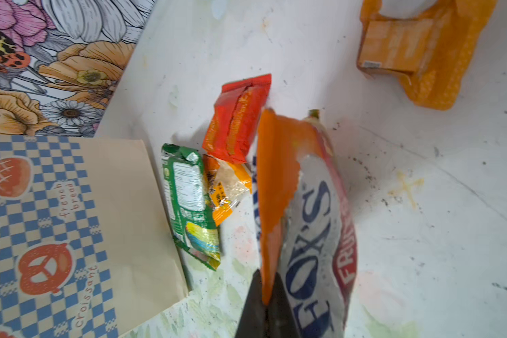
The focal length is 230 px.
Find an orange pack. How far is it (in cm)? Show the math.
Location: (239, 103)
Opposite edges: (221, 159), (248, 79)
Size in the image = √((248 − 221)² + (159 − 79)²) = 84 px
Actual size ≈ 9.6 cm
Distance = focal length × actual size ÷ size in the image = 230 × 9.6 ÷ 84 = 26.3 cm
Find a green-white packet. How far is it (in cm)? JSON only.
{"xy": [194, 229], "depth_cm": 31.0}
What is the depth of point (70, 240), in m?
0.286
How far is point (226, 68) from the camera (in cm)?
30.2
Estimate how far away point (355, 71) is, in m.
0.195
